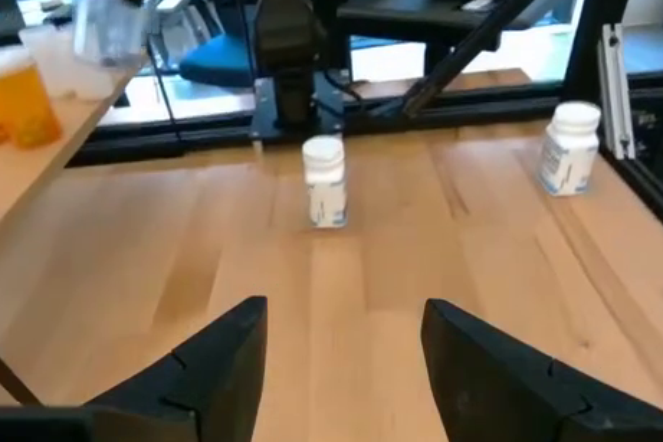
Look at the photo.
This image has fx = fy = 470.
From the camera's view, which side of the bottle at (571,140) should I push, right or left, to slide it away from the white cap at (6,61)?
Left.
Which side of the bottle at (571,140) do I put my fingers on to slide it closer to the gripper, left or right, in the camera view?
Right.
In a y-up frame laid over the photo, is the y component of the offset vector from the bottle at (571,140) toward the white cap at (6,61) positive or negative?
Positive.
